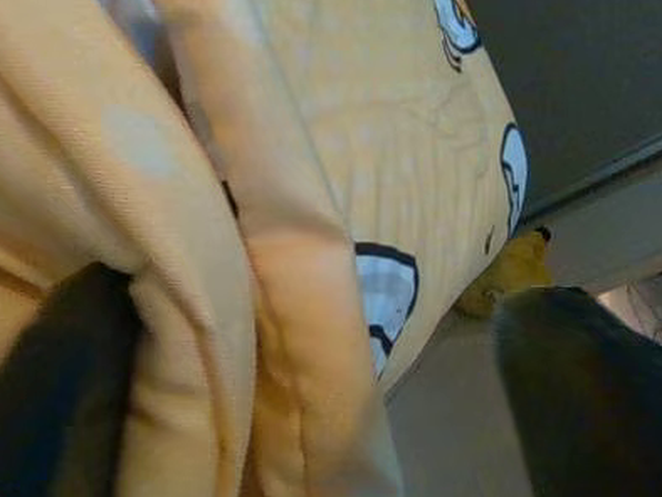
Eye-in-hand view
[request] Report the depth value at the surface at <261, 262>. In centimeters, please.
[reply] 10.9 centimeters.
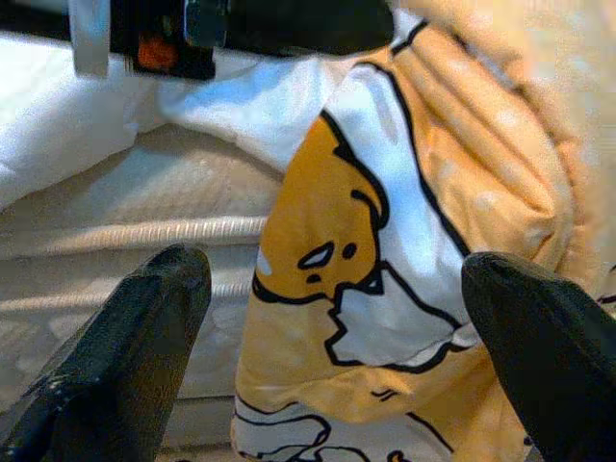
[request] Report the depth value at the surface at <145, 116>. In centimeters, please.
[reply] 26.0 centimeters.
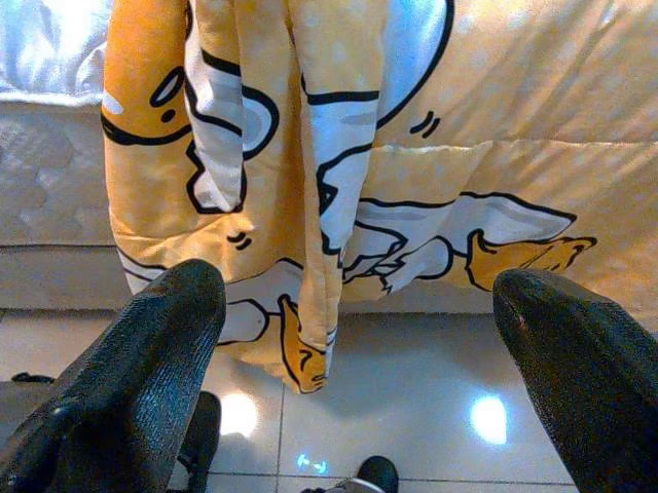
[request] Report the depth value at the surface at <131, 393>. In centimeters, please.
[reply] 6.1 centimeters.
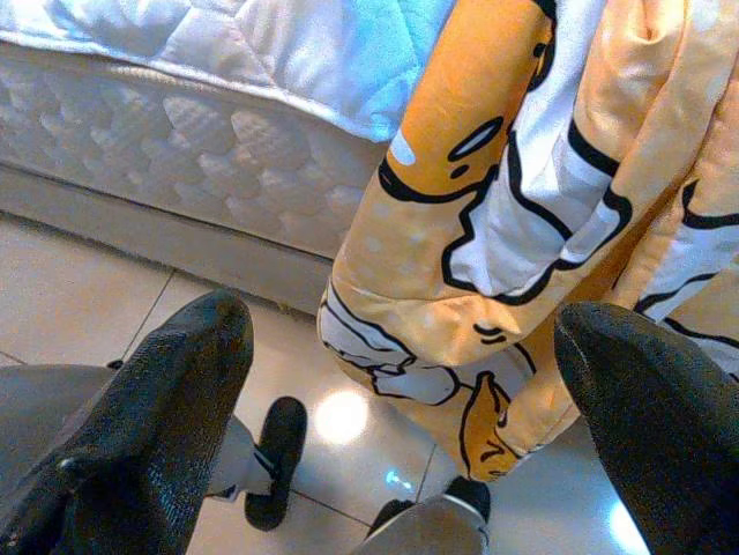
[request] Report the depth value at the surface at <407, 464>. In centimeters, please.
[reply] 66.8 centimeters.
